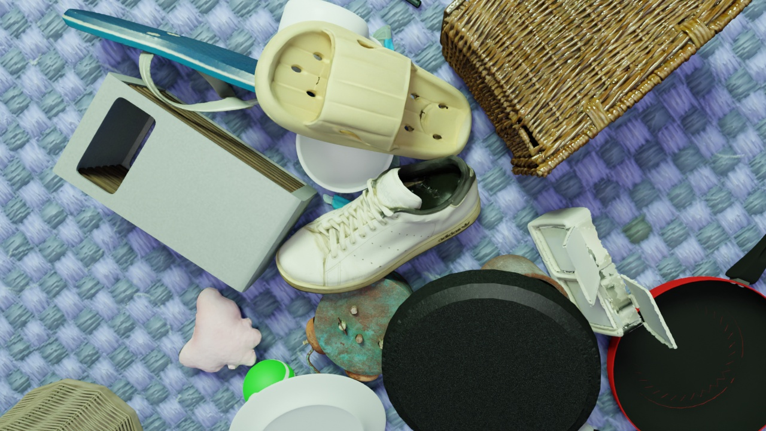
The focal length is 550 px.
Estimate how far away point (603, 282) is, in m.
0.540
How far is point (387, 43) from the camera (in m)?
0.630
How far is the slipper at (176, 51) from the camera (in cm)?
59.1
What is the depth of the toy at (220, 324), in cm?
66.0
